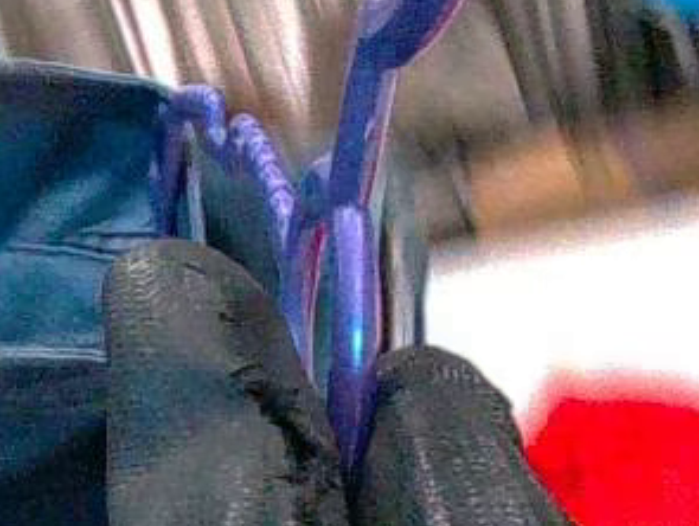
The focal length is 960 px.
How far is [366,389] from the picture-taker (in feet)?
0.28

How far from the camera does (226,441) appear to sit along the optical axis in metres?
0.07

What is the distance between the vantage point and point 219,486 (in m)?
0.06

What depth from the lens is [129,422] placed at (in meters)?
0.07

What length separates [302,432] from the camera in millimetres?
68

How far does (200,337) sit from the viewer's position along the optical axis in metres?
0.07

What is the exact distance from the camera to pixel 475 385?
8.5cm

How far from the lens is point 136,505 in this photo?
6.4 centimetres

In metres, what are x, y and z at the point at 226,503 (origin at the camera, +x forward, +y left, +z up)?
(0.061, 0.008, -0.016)

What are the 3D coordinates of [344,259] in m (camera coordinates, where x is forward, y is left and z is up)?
(0.088, 0.001, 0.000)

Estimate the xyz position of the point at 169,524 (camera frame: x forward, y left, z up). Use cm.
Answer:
(6.1, 1.2, -1.7)

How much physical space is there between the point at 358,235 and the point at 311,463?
1.10 inches

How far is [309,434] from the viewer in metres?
0.07
